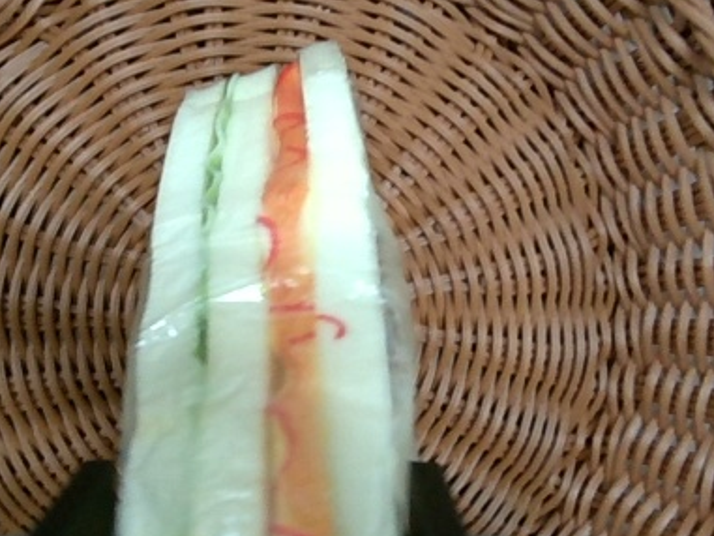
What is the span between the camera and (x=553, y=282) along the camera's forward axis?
0.227m

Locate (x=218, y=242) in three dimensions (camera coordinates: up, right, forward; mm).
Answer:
(5, -30, 154)

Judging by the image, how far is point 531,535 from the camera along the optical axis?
0.757ft

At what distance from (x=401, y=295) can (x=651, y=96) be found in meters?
0.091

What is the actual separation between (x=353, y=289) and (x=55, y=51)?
123 millimetres

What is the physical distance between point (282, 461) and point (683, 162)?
0.450 ft

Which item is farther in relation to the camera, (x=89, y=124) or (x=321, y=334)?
(x=89, y=124)

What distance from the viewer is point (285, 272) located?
0.149 m

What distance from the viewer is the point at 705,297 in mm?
205

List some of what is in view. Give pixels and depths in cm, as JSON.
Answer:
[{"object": "basket", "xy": [615, 173], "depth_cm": 21.7}, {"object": "sandwich", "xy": [268, 362], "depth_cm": 14.2}]

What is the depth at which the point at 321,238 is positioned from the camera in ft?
0.502

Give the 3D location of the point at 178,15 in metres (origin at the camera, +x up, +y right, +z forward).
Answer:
(0.073, -0.052, 0.208)

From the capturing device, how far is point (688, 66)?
0.189 m

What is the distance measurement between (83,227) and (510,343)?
0.440ft

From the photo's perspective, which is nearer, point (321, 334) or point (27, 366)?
point (321, 334)

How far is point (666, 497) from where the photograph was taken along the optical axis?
210mm

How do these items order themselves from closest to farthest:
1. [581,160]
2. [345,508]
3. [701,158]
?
1. [345,508]
2. [701,158]
3. [581,160]

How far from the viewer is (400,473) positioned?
144mm
